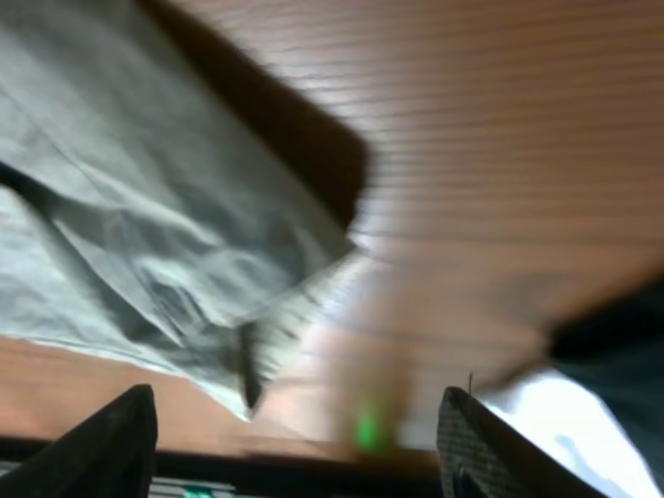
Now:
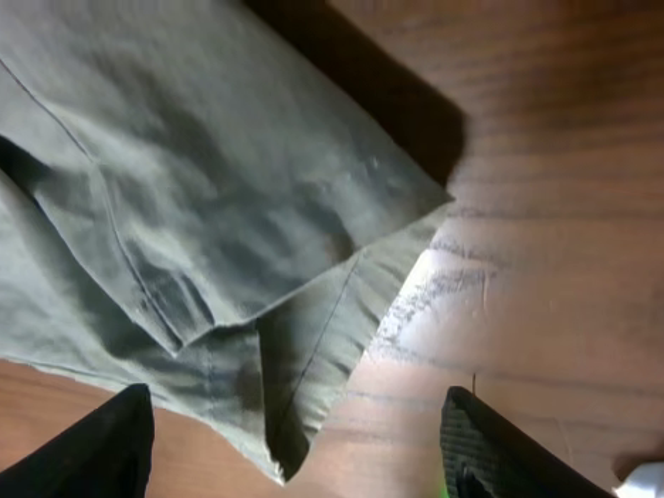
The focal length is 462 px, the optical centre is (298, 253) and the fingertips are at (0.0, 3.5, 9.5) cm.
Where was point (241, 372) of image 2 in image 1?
[226, 348]
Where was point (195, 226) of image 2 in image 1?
[194, 261]
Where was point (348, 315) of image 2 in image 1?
[295, 298]
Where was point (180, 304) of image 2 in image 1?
[182, 308]
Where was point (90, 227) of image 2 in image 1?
[102, 252]
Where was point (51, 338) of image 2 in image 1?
[50, 318]
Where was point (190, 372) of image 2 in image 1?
[188, 350]
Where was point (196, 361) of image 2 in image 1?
[192, 342]
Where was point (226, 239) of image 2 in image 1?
[217, 273]
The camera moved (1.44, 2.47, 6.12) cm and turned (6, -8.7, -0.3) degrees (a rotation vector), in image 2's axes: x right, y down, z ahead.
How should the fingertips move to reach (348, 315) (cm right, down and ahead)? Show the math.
Match in image 1: (295, 298)
Lens distortion: small
With the camera's turn undone = (295, 298) rotated by (-6, 8.7, 0.3) degrees = (366, 349)
Parallax in y = 349 − 315 = 34 px
Pixels from centre = 349 − 253 = 96 px
Depth = (focal length × move down − pixels from centre × move ahead) / parallax = (462 × 2.47 − 96 × 6.12) / 34 = (1141.14 − 587.52) / 34 = 553.62 / 34 = 16.3 cm
Right of the camera = (x − centre x) × depth / focal length = (348 − 298) × 16.3 / 462 = 1.8 cm
Down from the camera = (y − centre y) × depth / focal length = (315 − 253) × 16.3 / 462 = 2.2 cm
Offset = (right, down, depth) − fingertips = (1.8, 2.2, 16.3) − (0.0, 3.5, 9.5) = (1.8, -1.3, 6.8) cm
Between the fingers? no
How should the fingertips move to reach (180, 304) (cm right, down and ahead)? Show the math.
Match in image 1: (182, 308)
Lens distortion: small
With the camera's turn undone = (182, 308) rotated by (-6, 8.7, 0.3) degrees = (253, 355)
Parallax in x = 253 − 180 = 73 px
Pixels from centre = 253 − 298 = -45 px
Depth = (focal length × move right − pixels from centre × move ahead) / parallax = (462 × 1.44 − (-45) × 6.12) / 73 = (665.28 − (-275.4)) / 73 = 940.68 / 73 = 12.9 cm
Right of the camera = (x − centre x) × depth / focal length = (180 − 298) × 12.9 / 462 = -3.3 cm
Down from the camera = (y − centre y) × depth / focal length = (304 − 253) × 12.9 / 462 = 1.4 cm
Offset = (right, down, depth) − fingertips = (-3.3, 1.4, 12.9) − (0.0, 3.5, 9.5) = (-3.3, -2.1, 3.4) cm
Between the fingers? no
